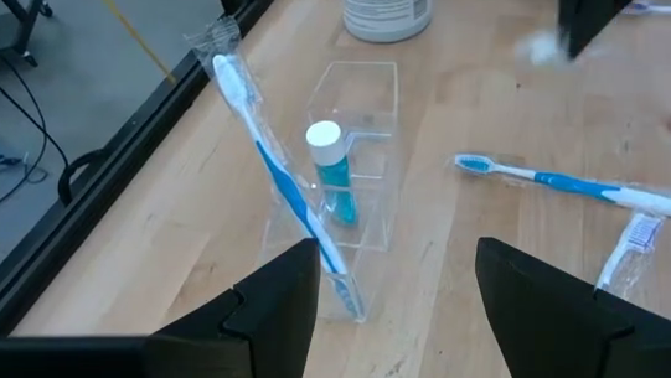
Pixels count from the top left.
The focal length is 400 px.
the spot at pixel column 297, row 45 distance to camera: 48 centimeters
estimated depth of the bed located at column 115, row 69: no bed in view
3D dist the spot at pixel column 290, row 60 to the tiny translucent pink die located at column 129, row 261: not in view
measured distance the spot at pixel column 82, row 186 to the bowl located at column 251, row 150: bowl not visible
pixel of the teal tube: column 330, row 171
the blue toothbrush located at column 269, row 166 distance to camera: 24 centimeters
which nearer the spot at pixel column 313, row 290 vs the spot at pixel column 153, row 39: the spot at pixel column 313, row 290
